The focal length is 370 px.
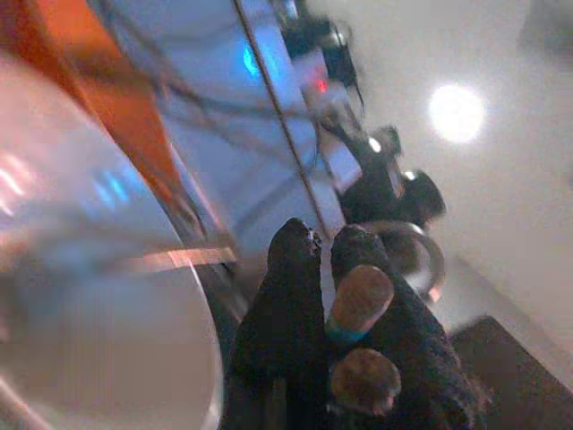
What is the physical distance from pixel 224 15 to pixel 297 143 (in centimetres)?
19.1

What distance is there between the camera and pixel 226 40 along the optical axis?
0.428 metres

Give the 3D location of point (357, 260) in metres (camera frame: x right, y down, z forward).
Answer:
(0.014, 0.009, 0.078)

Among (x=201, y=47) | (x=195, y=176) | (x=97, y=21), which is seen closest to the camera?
(x=97, y=21)

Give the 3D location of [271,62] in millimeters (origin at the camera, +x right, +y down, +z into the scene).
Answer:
(-24, -197, 462)

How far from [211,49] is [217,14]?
3.8cm

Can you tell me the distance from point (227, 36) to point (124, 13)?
0.370ft

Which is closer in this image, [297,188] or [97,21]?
[97,21]

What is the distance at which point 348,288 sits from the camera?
6.7 cm

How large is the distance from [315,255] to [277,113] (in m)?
0.438

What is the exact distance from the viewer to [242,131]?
19.41 inches

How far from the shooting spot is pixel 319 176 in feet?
1.876

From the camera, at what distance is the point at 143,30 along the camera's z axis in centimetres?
39.8

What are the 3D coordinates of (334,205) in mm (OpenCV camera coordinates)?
(74, -18, 609)

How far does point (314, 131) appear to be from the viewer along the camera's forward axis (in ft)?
1.744

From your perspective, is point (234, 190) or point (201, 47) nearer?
point (201, 47)

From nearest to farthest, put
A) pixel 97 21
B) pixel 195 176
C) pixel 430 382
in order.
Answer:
pixel 430 382
pixel 97 21
pixel 195 176

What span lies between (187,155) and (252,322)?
46.6cm

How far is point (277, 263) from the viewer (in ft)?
0.254

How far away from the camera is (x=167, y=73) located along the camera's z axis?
428 mm

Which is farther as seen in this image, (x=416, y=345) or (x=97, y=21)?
(x=97, y=21)

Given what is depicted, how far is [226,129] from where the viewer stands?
486 mm

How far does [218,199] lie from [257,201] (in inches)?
2.36
